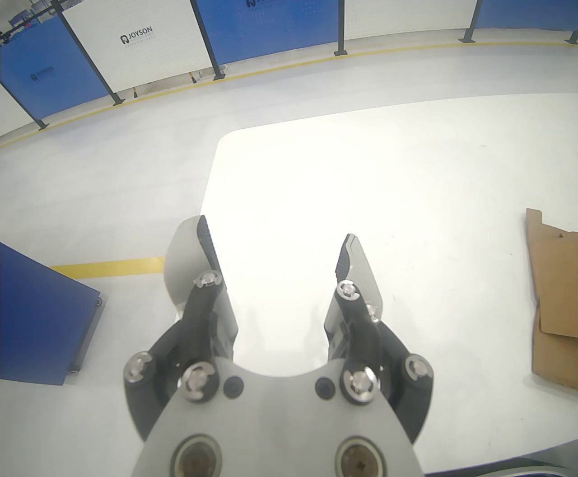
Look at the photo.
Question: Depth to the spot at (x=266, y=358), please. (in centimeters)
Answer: 23.7

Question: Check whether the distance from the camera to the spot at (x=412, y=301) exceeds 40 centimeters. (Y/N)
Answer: N

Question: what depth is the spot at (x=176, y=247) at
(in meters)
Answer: 0.103

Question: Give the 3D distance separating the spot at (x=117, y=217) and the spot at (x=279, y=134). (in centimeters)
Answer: 150.2

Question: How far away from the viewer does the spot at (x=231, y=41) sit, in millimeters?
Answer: 2340

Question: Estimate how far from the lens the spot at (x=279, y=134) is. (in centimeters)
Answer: 48.9

